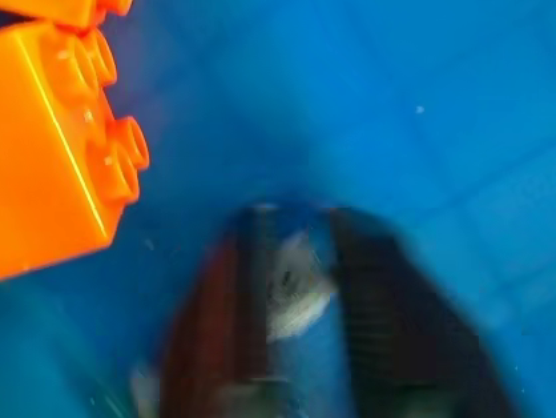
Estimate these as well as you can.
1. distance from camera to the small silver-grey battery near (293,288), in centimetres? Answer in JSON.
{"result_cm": 9.7}
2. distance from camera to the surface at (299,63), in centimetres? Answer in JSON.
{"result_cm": 9.1}
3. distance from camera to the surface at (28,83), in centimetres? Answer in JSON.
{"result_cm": 6.5}
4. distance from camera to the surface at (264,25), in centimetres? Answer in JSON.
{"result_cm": 8.7}
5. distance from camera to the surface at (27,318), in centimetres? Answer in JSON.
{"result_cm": 10.0}
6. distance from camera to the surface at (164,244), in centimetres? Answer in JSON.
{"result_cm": 10.1}
